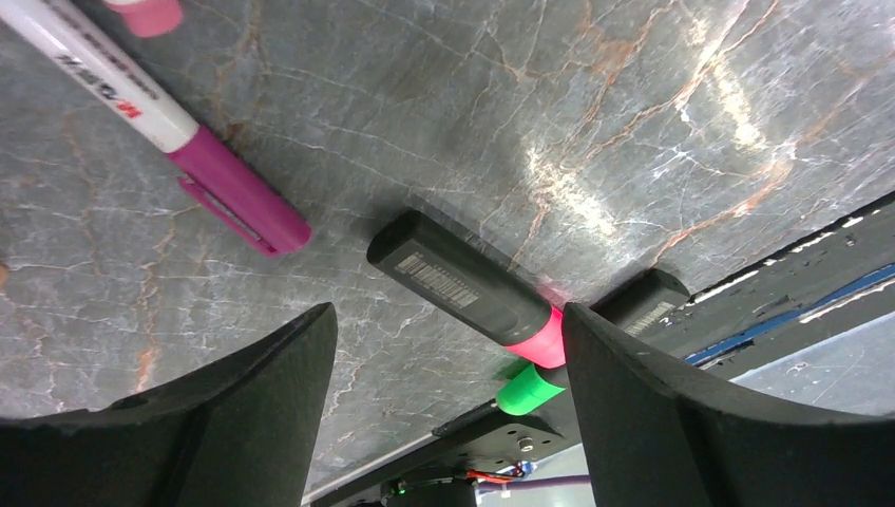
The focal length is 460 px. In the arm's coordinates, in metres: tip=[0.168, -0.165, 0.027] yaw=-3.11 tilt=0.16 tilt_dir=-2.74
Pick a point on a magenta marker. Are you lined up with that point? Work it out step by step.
Magenta marker: pixel (222, 184)
Spot straight below the gripper: (445, 295)
Offset right in the picture: about -0.053 m
Offset up in the picture: about 0.054 m
Picture right, in the arm's axes = (cos(yaw), sin(yaw)) = (cos(-3.11), sin(-3.11)) = (-1.000, -0.032)
Picture up, in the arm's axes = (-sin(yaw), cos(yaw)) = (0.032, -1.000)
Move = offset right * picture right + offset up * picture up = -0.053 * (-1.000, -0.032) + 0.054 * (0.032, -1.000) = (0.055, -0.052) m
Target = tip + move = (0.168, -0.165) + (0.055, -0.052) = (0.223, -0.217) m
Distance to move = sqrt(0.055^2 + (-0.052)^2) = 0.076 m
Lined up (within 0.02 m)? 0.076 >= 0.02, so no
